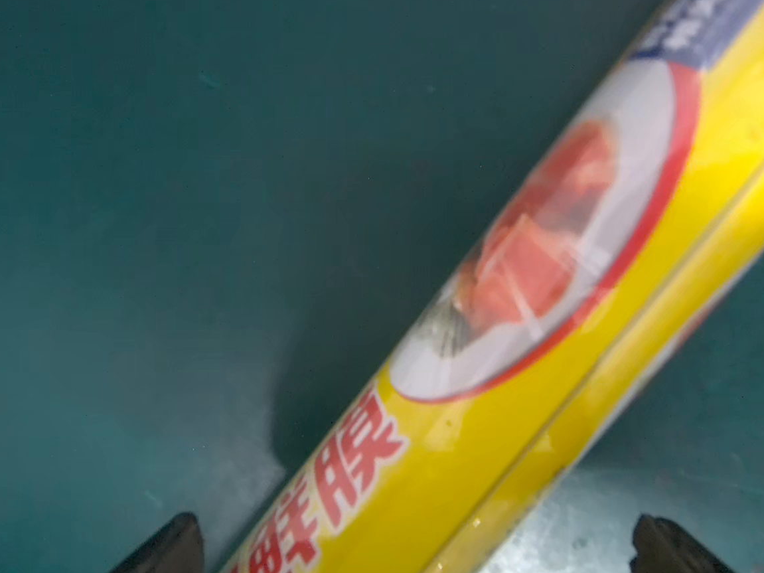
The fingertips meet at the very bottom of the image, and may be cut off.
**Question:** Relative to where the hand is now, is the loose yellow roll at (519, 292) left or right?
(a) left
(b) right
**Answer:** (b)

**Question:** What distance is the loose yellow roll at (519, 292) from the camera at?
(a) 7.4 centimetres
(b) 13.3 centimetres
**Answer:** (a)

